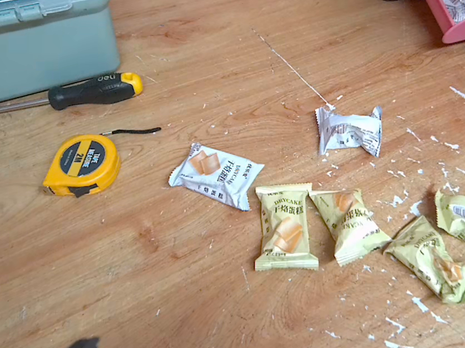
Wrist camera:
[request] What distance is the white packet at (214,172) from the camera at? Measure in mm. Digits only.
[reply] 365
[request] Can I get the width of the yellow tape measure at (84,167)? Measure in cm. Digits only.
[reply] 6.0
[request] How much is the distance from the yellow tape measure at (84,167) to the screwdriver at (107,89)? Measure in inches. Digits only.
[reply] 3.9
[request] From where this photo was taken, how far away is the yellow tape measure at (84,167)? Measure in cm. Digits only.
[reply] 35.5
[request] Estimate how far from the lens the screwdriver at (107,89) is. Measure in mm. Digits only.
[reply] 415
